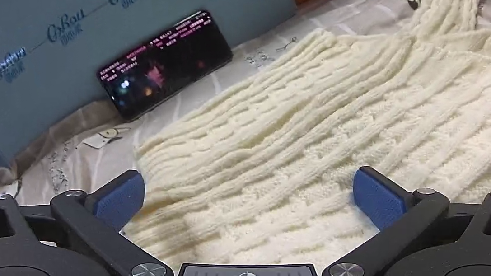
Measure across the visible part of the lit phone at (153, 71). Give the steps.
Real size ≈ 16.4 cm
Edge pixels: (110, 98), (220, 31)
Size in pixels = √((220 - 110)² + (98 - 31)²) = 129 px
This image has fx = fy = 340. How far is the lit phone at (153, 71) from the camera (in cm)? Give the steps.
Distance = focal length · real size / size in pixels = 340 · 16.4 / 129 = 43.2 cm
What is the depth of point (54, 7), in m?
0.348
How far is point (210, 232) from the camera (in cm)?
14.2
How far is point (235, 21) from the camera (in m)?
0.457
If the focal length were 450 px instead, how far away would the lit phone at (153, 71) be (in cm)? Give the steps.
Distance = focal length · real size / size in pixels = 450 · 16.4 / 129 = 57.2 cm
